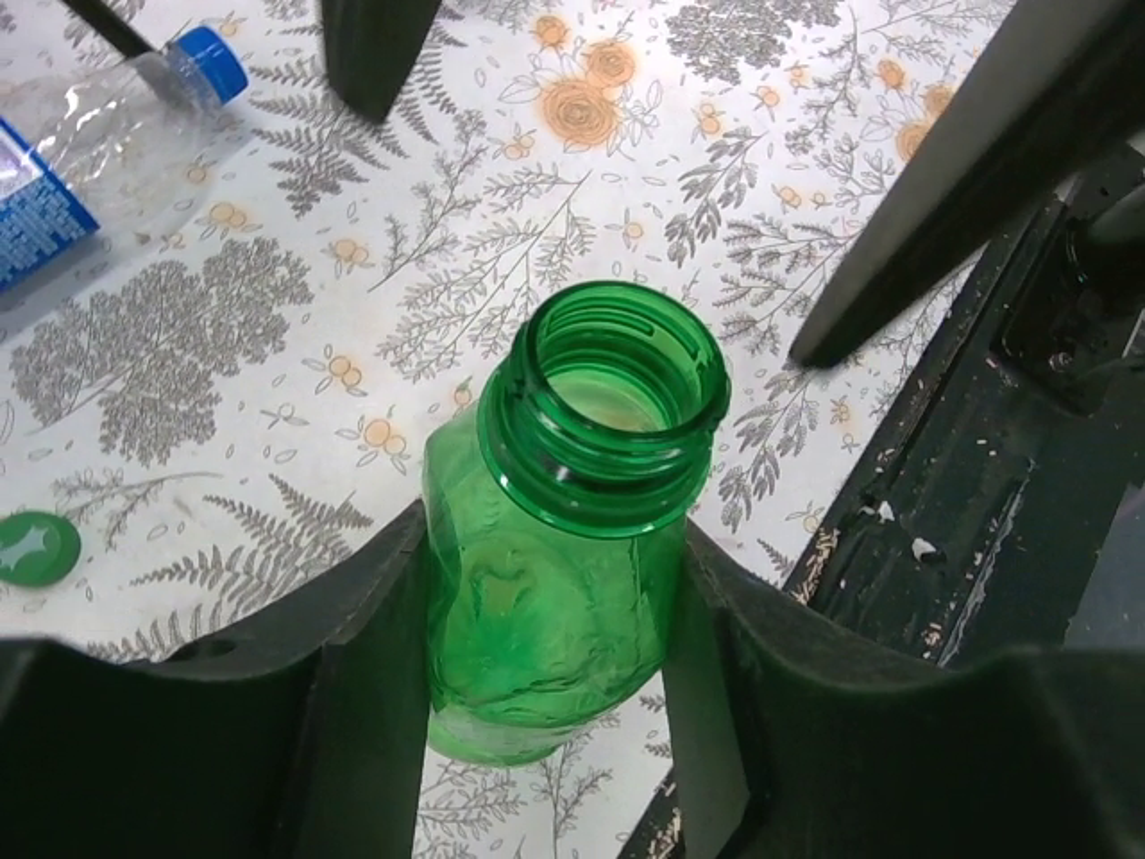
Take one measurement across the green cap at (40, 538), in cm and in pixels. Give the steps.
Real span ≈ 2.9 cm
Opposite edges: (40, 512), (40, 586)
Apparent span = 586 - 512 = 74 px
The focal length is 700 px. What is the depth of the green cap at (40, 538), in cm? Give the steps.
Distance from the camera = focal length · real span / apparent span = 700 · 2.9 / 74 = 27.4 cm
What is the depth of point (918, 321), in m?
0.396
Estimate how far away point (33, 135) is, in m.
0.269
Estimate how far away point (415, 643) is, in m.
0.111
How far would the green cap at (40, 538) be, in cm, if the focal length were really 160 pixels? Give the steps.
Distance from the camera = focal length · real span / apparent span = 160 · 2.9 / 74 = 6.3 cm
